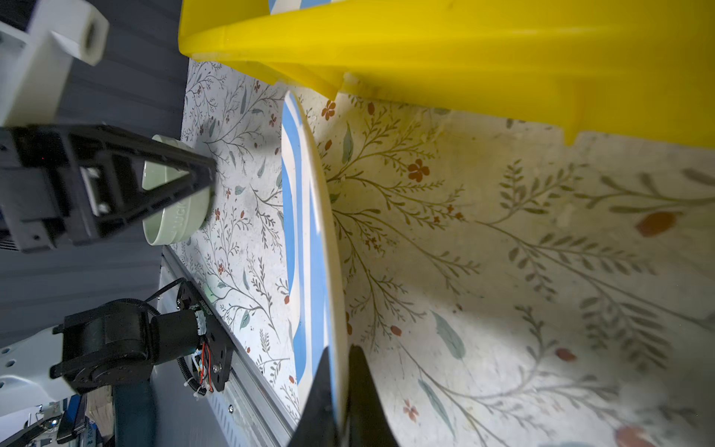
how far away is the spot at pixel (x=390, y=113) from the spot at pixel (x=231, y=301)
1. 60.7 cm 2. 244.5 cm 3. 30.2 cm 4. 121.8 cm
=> 3
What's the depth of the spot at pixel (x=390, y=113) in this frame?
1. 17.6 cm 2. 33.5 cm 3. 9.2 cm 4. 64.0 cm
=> 1
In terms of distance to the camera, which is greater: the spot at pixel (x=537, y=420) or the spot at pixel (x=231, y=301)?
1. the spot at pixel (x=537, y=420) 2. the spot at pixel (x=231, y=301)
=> 2
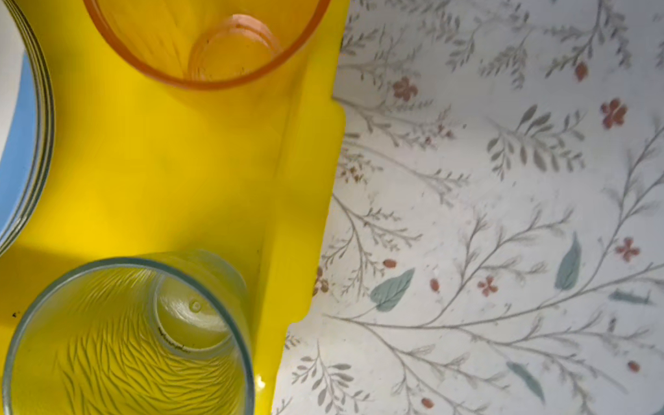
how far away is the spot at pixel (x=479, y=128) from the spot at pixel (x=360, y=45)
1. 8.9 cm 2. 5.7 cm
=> 1
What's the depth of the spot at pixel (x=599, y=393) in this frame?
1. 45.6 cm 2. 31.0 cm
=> 2
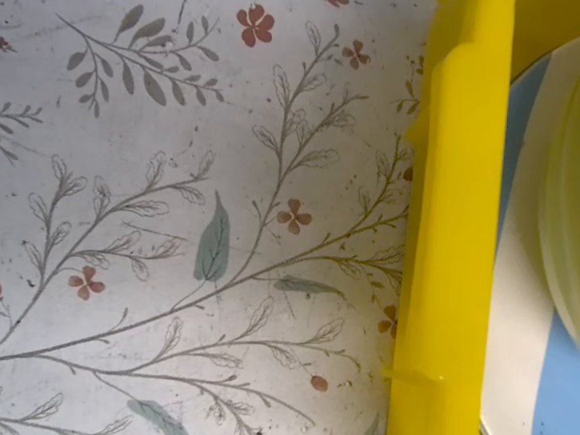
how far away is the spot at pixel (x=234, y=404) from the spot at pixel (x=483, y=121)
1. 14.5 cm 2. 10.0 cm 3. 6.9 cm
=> 1
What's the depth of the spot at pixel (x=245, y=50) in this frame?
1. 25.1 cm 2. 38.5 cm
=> 1
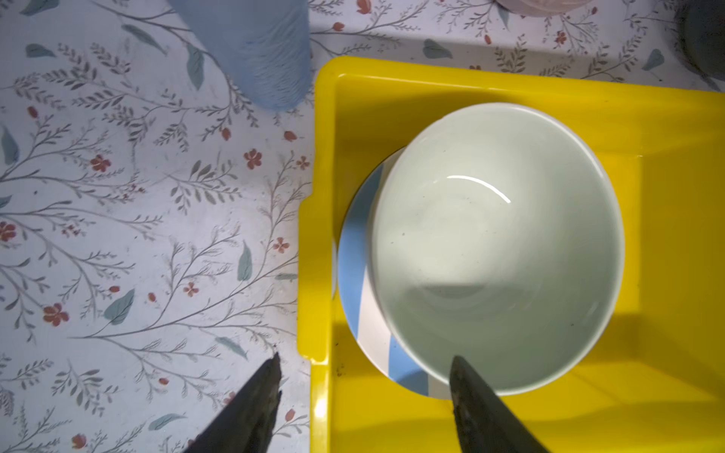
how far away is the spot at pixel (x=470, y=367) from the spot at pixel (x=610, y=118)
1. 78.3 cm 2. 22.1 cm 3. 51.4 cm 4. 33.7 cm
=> 2
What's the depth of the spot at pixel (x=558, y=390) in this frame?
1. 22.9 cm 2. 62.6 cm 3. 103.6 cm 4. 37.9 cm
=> 1
